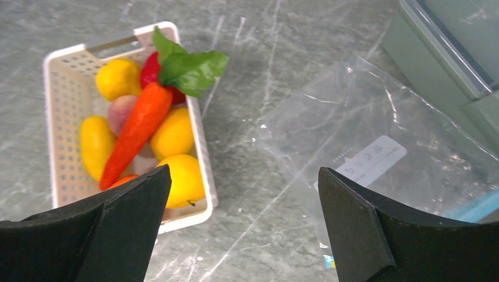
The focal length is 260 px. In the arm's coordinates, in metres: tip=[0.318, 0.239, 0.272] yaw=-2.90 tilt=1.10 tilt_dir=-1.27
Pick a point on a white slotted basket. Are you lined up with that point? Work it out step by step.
White slotted basket: pixel (75, 102)
Where the gripper would land if it went straight down: (268, 189)
Error right in the picture ≈ -0.316 m
Error up in the picture ≈ 0.138 m
Picture right, in the arm's axes = (cos(yaw), sin(yaw)) = (cos(-2.90), sin(-2.90)) = (-0.971, -0.239)
Picture up, in the arm's axes = (-sin(yaw), cos(yaw)) = (0.239, -0.971)
Move = error right × picture right + error up × picture up = -0.316 × (-0.971, -0.239) + 0.138 × (0.239, -0.971) = (0.340, -0.058) m
New position = tip + move = (0.318, 0.239) + (0.340, -0.058) = (0.658, 0.181) m
Length of the move = √(0.340² + (-0.058)²) = 0.345 m
Lined up (within 0.02 m)? 0.345 ≥ 0.02, so no
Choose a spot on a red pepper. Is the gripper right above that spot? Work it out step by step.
Red pepper: pixel (151, 67)
Where the gripper would land if it went straight down: (268, 189)
Error right in the picture ≈ -0.170 m
Error up in the picture ≈ 0.175 m
Picture right, in the arm's axes = (cos(yaw), sin(yaw)) = (cos(-2.90), sin(-2.90)) = (-0.971, -0.239)
Picture up, in the arm's axes = (-sin(yaw), cos(yaw)) = (0.239, -0.971)
Move = error right × picture right + error up × picture up = -0.170 × (-0.971, -0.239) + 0.175 × (0.239, -0.971) = (0.207, -0.129) m
New position = tip + move = (0.318, 0.239) + (0.207, -0.129) = (0.525, 0.110) m
Length of the move = √(0.207² + (-0.129)²) = 0.244 m
Lined up (within 0.02 m)? 0.244 ≥ 0.02, so no
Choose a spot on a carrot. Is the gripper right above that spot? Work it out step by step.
Carrot: pixel (153, 104)
Where the gripper would land if it went straight down: (268, 189)
Error right in the picture ≈ -0.148 m
Error up in the picture ≈ 0.107 m
Picture right, in the arm's axes = (cos(yaw), sin(yaw)) = (cos(-2.90), sin(-2.90)) = (-0.971, -0.239)
Picture up, in the arm's axes = (-sin(yaw), cos(yaw)) = (0.239, -0.971)
Move = error right × picture right + error up × picture up = -0.148 × (-0.971, -0.239) + 0.107 × (0.239, -0.971) = (0.169, -0.069) m
New position = tip + move = (0.318, 0.239) + (0.169, -0.069) = (0.487, 0.170) m
Length of the move = √(0.169² + (-0.069)²) = 0.183 m
Lined up (within 0.02 m)? 0.183 ≥ 0.02, so no
